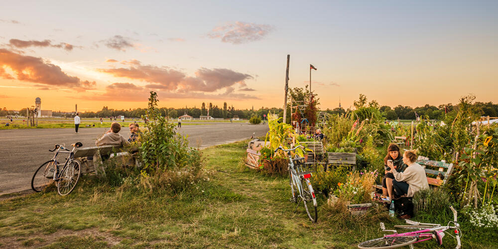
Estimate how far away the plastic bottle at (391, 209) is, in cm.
493.4
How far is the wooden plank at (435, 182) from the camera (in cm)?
543.0
